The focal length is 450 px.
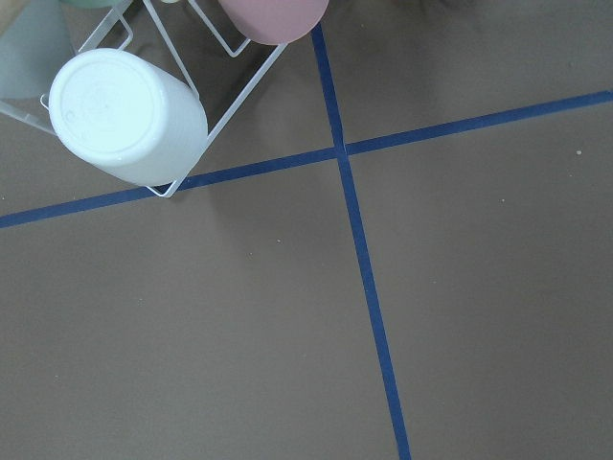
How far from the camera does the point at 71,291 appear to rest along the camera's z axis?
0.384 metres

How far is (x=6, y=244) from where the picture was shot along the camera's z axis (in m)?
0.384

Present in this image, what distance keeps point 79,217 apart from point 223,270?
0.132 meters

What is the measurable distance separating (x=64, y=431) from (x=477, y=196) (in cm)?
41.0

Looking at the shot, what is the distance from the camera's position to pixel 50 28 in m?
0.273

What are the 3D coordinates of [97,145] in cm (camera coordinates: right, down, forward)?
(-10.3, -4.3, 21.9)

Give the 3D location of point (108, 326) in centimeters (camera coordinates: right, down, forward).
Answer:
(-17.1, 8.1, 38.4)

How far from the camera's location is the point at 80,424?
0.384 meters

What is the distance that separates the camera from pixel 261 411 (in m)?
0.383

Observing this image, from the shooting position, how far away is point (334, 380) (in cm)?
38.3

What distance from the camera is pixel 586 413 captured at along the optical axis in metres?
0.382

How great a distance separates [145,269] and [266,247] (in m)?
0.106

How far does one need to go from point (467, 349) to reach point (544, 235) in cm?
11.8

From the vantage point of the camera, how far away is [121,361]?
384 millimetres

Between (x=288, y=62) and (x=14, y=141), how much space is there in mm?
247

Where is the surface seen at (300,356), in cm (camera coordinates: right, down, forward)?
(-0.6, 10.6, 38.3)

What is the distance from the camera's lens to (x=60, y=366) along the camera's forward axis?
384mm

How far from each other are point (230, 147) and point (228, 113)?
0.092ft
